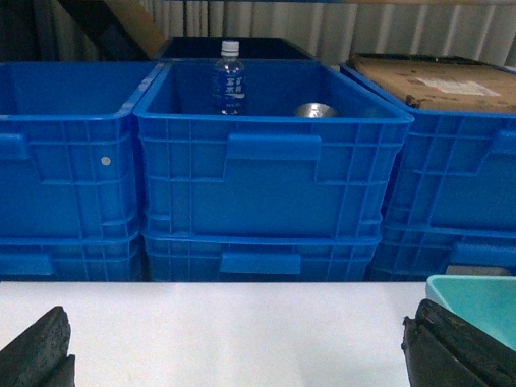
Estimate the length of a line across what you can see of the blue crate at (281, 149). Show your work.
Physical span ≈ 29.7 cm
Edges: (144, 149), (399, 149)
Span in pixels = 399 - 144 = 255 px
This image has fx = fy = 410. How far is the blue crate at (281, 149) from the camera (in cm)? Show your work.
Depth = focal length * physical span / span in pixels = 410 * 29.7 / 255 = 47.8 cm
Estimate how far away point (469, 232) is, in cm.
55.6
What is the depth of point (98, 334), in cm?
45.3
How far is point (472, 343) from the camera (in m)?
0.083
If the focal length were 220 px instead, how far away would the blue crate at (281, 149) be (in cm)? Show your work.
Depth = focal length * physical span / span in pixels = 220 * 29.7 / 255 = 25.6 cm
